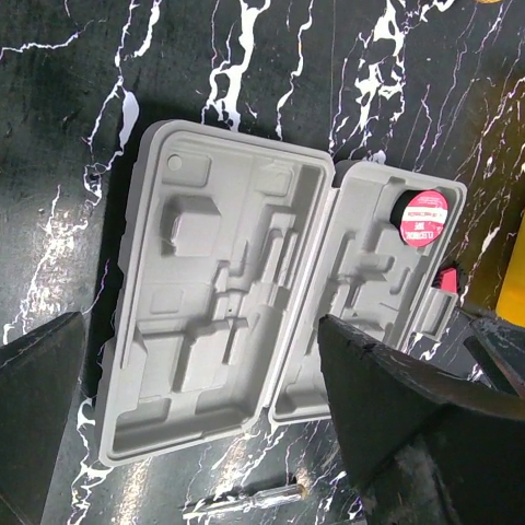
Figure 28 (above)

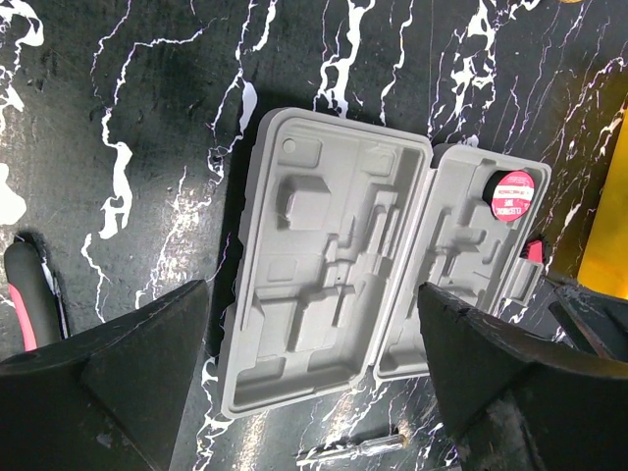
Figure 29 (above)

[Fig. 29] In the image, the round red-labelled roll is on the right.
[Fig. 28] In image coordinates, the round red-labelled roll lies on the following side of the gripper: right.
